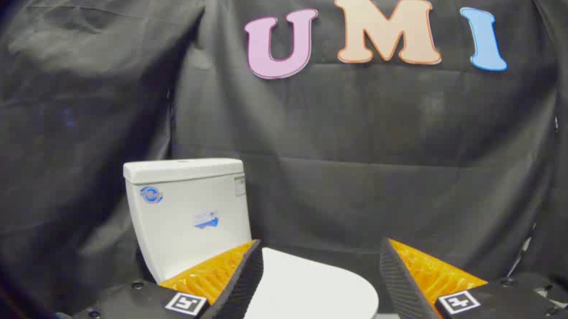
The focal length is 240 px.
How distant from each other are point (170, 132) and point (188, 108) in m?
0.149

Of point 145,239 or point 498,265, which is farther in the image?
point 498,265

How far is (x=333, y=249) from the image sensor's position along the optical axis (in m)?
0.759

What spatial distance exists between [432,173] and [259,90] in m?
0.708

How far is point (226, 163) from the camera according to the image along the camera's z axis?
66.9 cm

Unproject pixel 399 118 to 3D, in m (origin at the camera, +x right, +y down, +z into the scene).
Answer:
(0.368, -0.154, 0.687)

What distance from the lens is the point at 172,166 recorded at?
20.54 inches

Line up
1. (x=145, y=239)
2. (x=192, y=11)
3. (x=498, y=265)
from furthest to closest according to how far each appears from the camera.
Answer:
(x=192, y=11) > (x=498, y=265) > (x=145, y=239)

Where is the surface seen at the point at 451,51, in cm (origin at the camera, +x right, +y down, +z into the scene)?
(55.0, -43.0, 57.9)

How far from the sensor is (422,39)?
0.597 m

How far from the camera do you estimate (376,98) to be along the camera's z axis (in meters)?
0.704

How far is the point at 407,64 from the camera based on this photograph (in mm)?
643

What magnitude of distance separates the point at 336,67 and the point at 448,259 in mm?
869

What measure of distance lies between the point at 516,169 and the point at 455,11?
72.0 centimetres

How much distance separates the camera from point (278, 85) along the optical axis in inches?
32.65

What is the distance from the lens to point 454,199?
0.632 metres

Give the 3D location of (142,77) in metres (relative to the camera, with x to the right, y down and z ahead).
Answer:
(-0.575, -0.353, 0.764)

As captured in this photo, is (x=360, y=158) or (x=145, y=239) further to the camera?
(x=360, y=158)

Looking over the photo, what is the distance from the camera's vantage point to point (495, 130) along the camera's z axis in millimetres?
565

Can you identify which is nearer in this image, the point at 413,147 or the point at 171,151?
the point at 413,147

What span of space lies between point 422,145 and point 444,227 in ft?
1.112

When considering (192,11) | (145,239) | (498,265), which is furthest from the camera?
(192,11)

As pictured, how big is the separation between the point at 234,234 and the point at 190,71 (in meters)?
0.801
